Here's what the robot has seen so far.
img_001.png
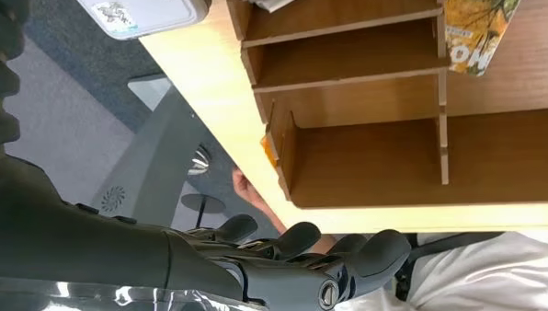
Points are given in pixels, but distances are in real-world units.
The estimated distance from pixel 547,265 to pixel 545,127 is 26 inches.
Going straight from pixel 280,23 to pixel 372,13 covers 2 inches.
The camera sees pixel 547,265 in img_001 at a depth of 29 inches.
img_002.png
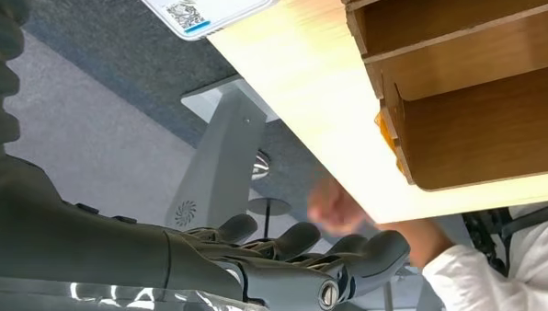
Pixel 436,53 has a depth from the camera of 9 inches.
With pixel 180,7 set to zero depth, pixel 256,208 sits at 91 inches.
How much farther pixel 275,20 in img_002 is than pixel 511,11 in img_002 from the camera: 6 inches.
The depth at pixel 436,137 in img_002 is 9 inches.
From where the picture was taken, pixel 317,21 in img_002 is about 12 inches away.
